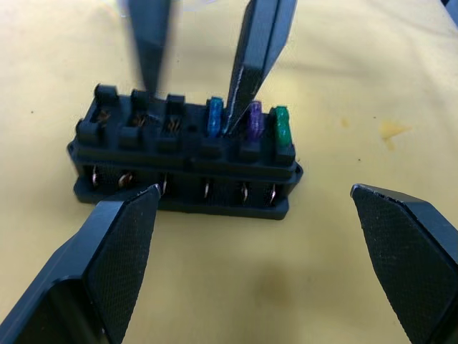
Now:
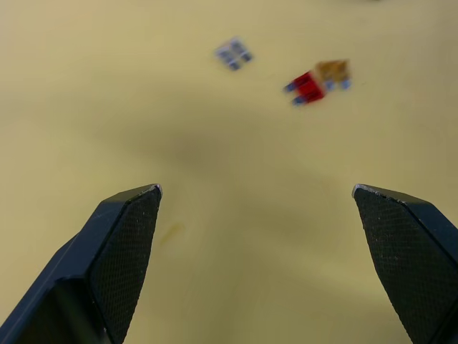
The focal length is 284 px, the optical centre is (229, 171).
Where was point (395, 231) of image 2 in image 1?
on the gripper
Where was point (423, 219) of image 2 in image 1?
on the gripper
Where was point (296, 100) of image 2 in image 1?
out of view
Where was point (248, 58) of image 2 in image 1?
out of view
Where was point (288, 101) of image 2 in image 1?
out of view
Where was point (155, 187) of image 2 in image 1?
on the gripper
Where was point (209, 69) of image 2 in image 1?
out of view
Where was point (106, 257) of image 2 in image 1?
on the gripper
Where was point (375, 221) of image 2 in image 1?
on the gripper
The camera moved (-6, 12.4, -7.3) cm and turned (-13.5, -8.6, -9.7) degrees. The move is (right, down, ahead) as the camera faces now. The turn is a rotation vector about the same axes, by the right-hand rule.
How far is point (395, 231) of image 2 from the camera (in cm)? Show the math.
In image 1: it moves with the camera, so can't triangulate
Estimated depth ≈ 7.8 cm
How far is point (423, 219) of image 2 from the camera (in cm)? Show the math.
In image 1: it moves with the camera, so can't triangulate
Estimated depth ≈ 6.9 cm
